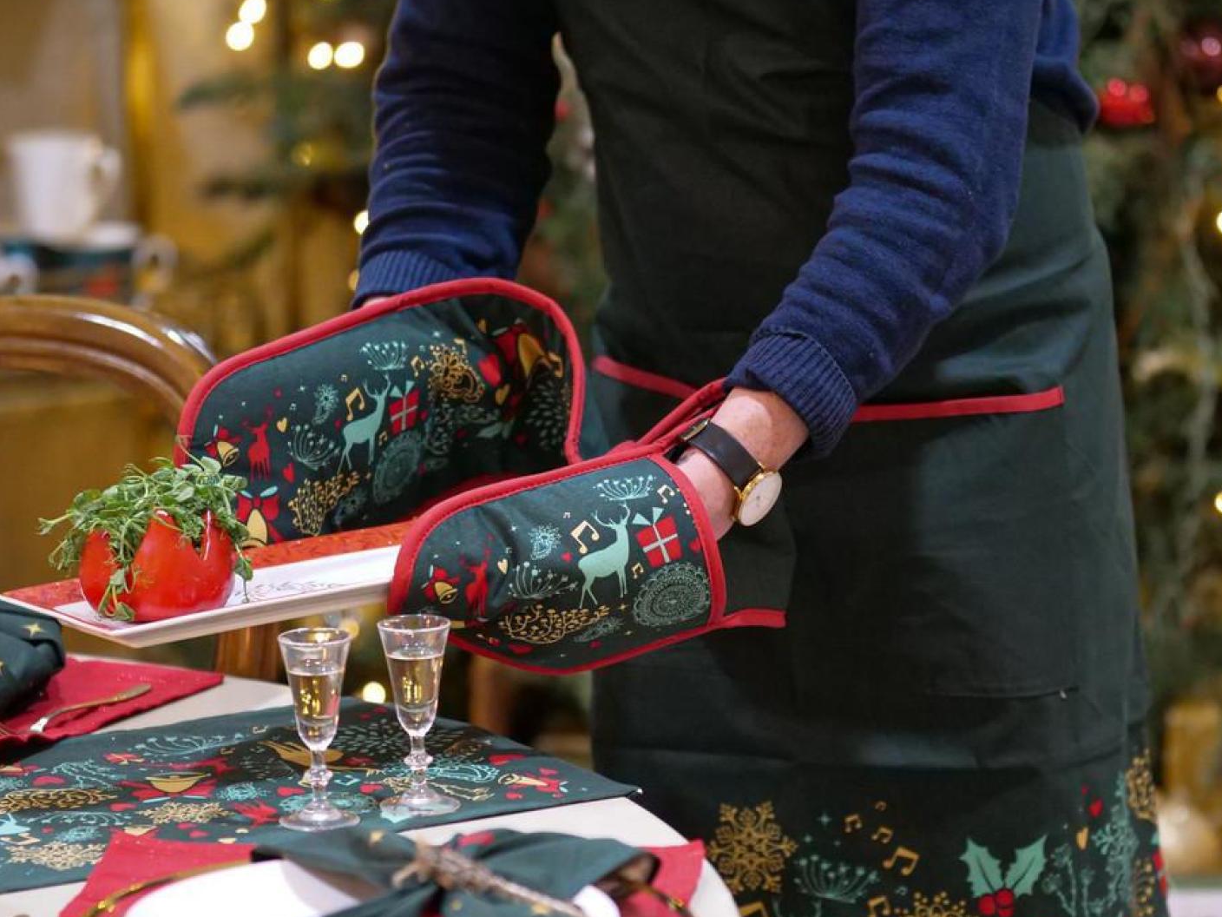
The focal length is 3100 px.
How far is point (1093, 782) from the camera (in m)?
2.32
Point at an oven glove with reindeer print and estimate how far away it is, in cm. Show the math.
Location: (390, 407)
Endpoints: (181, 456), (577, 359)
Size in pixels = sqrt((577 - 181)**2 + (456 - 359)**2) = 408 px
Real size ~ 28.6 cm
Distance = focal length * real size / size in pixels = 3100 * 28.6 / 408 = 217.3 cm
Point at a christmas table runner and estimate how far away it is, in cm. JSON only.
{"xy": [209, 793], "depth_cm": 192.0}
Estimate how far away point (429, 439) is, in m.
2.21
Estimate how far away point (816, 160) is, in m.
2.23
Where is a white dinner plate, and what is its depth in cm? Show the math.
Location: (268, 909)
Endpoints: (126, 916), (608, 895)
Size in pixels = sqrt((608 - 126)**2 + (916 - 895)**2) = 482 px
Real size ~ 25.9 cm
Distance = focal length * real size / size in pixels = 3100 * 25.9 / 482 = 166.6 cm
